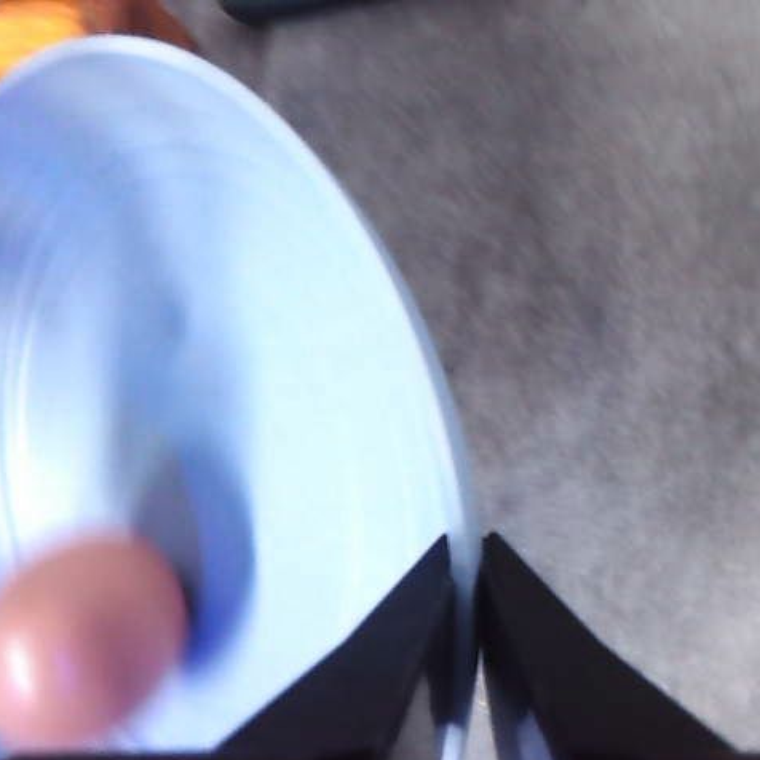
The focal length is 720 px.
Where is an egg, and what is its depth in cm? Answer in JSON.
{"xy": [79, 639], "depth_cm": 16.0}
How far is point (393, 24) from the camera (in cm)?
25.2
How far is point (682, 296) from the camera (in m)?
0.194
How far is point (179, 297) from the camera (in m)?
0.174
